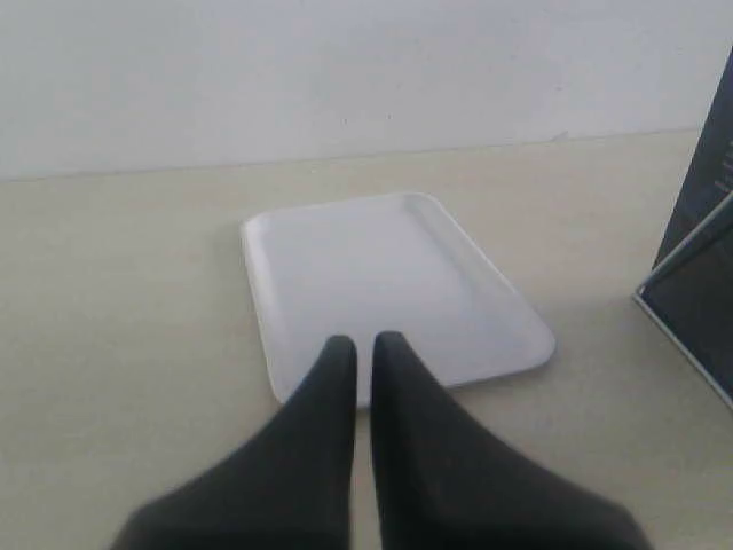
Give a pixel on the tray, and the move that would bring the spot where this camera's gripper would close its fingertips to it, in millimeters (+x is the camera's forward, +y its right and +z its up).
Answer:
(378, 253), offset (383, 11, 28)

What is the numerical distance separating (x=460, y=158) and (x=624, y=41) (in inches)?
9.12

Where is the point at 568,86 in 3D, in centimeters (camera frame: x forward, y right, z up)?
(68.7, 24.7, 19.7)

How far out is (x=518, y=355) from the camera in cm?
38.9

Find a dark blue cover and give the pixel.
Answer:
(684, 214)

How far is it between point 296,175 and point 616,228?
0.34 meters

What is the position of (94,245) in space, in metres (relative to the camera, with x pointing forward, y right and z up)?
(0.526, -0.250, 0.004)

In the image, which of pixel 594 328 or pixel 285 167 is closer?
pixel 594 328

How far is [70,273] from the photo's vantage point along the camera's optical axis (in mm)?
490

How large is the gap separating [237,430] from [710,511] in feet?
0.86

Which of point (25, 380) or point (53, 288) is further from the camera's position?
point (53, 288)

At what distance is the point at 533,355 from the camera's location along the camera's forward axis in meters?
0.39

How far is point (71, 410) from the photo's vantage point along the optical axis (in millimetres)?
366

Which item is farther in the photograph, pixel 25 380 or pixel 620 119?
pixel 620 119

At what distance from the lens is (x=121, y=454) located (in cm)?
33.8

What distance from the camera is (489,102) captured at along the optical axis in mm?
683

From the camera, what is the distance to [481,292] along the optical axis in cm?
44.8

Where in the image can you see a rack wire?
(687,251)

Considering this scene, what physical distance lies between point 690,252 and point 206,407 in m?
0.34

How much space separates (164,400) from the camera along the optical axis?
370 millimetres
